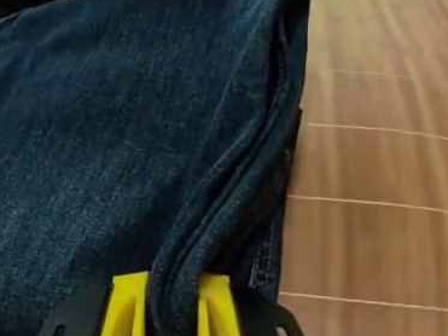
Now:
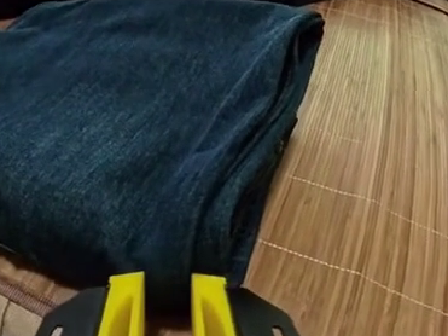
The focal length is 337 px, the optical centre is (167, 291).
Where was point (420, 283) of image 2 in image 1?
[311, 269]
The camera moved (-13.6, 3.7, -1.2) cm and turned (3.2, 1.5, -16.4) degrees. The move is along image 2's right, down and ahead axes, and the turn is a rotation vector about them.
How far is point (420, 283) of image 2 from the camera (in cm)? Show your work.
Match in image 1: (311, 269)
Lens distortion: too large to triangulate
Depth by eye ≈ 27.2 cm
